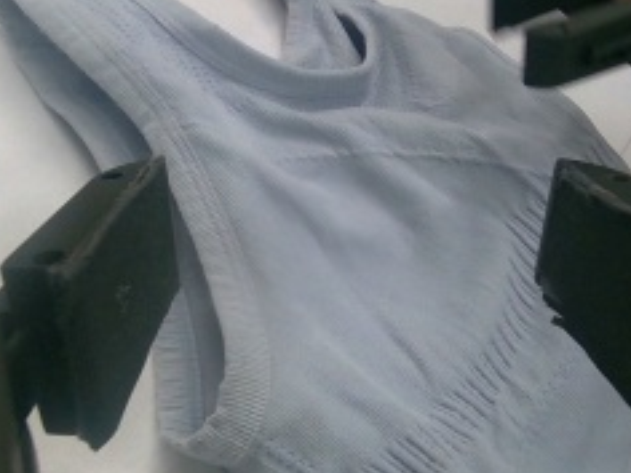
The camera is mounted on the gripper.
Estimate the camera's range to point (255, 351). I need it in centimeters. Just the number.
16.8

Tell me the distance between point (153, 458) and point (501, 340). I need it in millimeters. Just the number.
140

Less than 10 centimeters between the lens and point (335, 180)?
no

